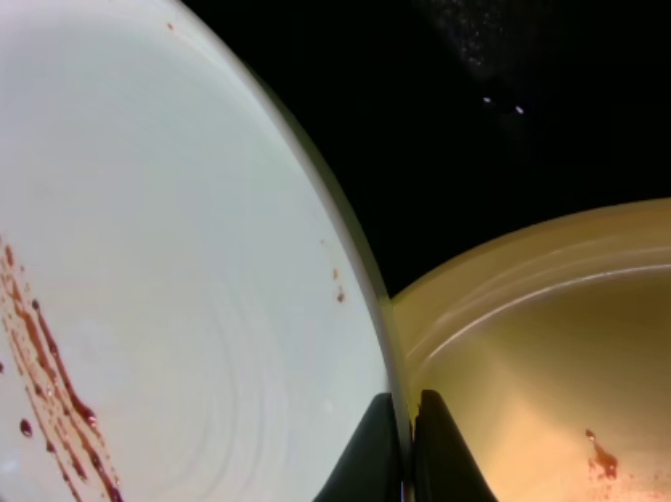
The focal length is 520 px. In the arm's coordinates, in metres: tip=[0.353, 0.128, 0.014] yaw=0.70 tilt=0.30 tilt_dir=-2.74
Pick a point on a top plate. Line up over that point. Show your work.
Top plate: at (93, 141)
Where the gripper would land: (426, 379)
Offset right in the image ≈ -0.082 m
Offset up in the image ≈ 0.047 m
Image right, in the arm's axes = (cos(yaw), sin(yaw)) = (cos(0.70), sin(0.70)) = (0.765, 0.644)
Image up, in the arm's axes = (-sin(yaw), cos(yaw)) = (-0.644, 0.765)
Move = offset right * image right + offset up * image up = -0.082 * (0.765, 0.644) + 0.047 * (-0.644, 0.765) = (-0.093, -0.017) m
Goal = tip + move = (0.353, 0.128) + (-0.093, -0.017) = (0.260, 0.111) m
Distance to move = sqrt((-0.093)^2 + (-0.017)^2) = 0.095 m
Already lined up (within 0.02 m)? 0.095 >= 0.02, so no
